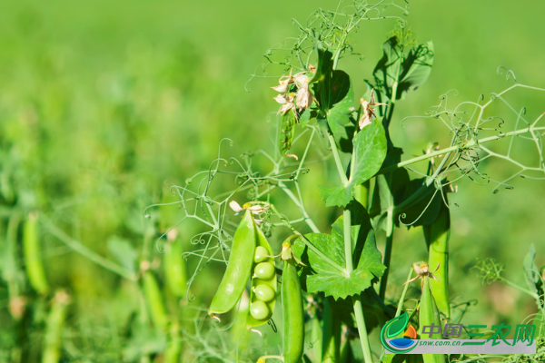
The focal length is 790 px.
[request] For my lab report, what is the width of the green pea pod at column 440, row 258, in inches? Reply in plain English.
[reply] Just about 0.5 inches.
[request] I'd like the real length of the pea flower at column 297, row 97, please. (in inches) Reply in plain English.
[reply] Approximately 1.3 inches.
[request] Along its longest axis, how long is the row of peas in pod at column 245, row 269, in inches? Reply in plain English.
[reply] Around 2.8 inches, longest side.
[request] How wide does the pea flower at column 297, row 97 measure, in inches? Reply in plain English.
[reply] I'd say 0.9 inches.
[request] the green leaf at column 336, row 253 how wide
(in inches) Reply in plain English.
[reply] 2.0 inches, roughly.
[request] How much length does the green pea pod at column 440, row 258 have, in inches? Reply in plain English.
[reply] Approximately 2.8 inches.
